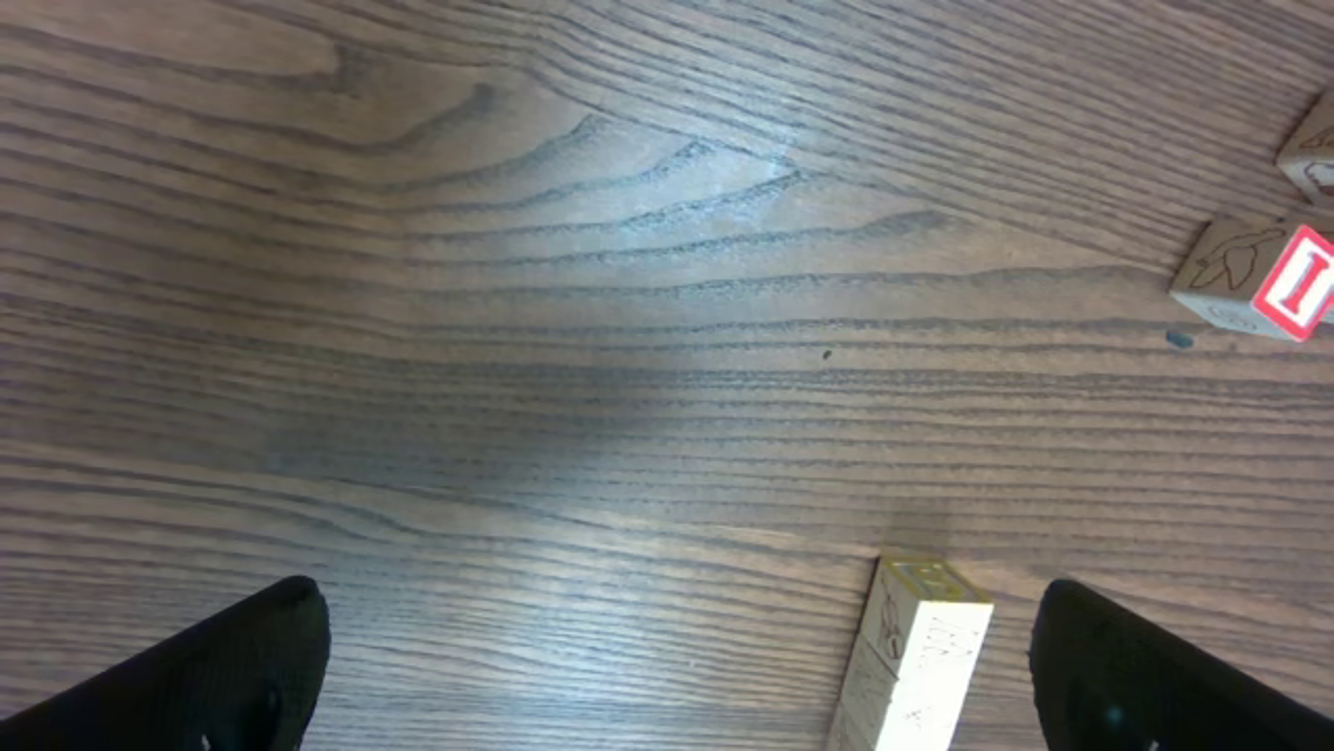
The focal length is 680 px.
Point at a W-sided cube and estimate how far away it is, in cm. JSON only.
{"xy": [1253, 282], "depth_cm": 22.0}
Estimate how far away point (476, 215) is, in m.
0.19
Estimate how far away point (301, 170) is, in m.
0.18
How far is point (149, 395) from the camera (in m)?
0.18
